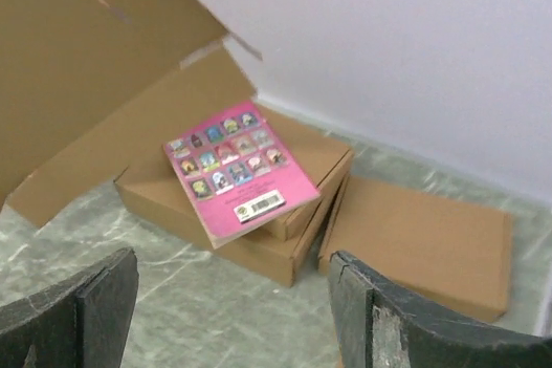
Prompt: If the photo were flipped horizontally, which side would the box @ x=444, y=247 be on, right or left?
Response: left

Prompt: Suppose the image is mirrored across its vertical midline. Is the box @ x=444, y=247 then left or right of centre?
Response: left

